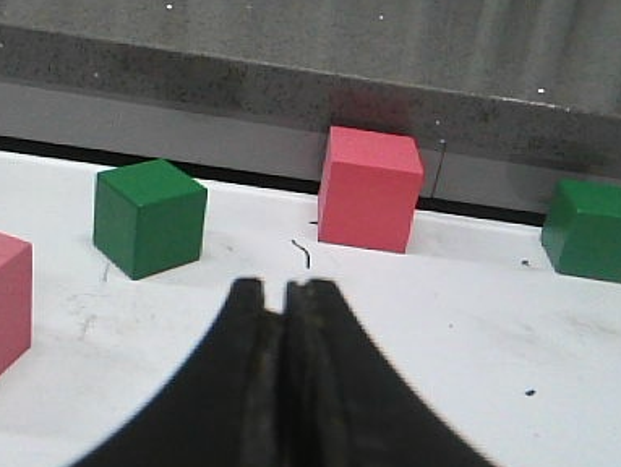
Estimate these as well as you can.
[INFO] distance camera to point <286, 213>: 558 mm
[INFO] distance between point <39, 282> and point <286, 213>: 180 mm
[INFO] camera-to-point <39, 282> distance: 443 mm
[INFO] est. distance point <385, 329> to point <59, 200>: 233 mm
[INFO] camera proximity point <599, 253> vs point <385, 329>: Point <385, 329>
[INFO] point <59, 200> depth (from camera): 526 mm
